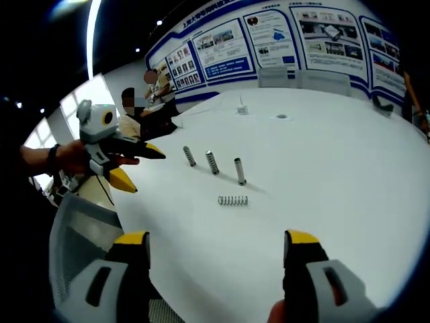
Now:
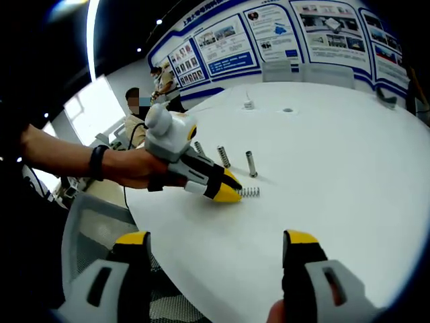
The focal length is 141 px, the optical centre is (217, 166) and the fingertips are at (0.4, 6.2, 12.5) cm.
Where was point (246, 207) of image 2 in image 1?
[234, 216]
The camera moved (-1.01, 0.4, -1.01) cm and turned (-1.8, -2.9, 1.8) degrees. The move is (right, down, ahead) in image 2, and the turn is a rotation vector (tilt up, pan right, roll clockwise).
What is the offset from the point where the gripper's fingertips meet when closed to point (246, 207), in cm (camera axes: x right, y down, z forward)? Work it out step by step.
Same point in image 1: (234, 216)
Lens distortion: small
Without the rotation = (234, 216) rotated by (1.8, 2.9, -1.8) degrees = (243, 211)
Disparity in y = 211 - 207 = 4 px, too small to triangulate
Estimated depth ≈ 23.3 cm
Right of the camera ≈ 5.1 cm
Down from the camera ≈ 7.1 cm
From the fingertips = (right, down, depth) - fingertips = (5.1, 7.1, 23.3) - (0.4, 6.2, 12.5) = (4.7, 0.9, 10.8) cm
Between the fingers? no
